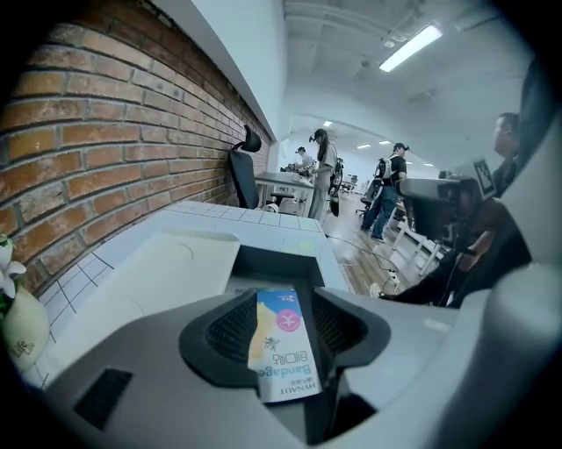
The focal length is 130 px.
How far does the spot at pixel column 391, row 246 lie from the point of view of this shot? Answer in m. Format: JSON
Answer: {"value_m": 2.06}
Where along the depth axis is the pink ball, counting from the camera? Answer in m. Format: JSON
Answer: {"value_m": null}
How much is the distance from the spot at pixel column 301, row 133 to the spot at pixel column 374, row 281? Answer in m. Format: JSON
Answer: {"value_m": 4.60}
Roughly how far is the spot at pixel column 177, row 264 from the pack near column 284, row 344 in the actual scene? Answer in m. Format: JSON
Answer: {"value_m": 0.16}
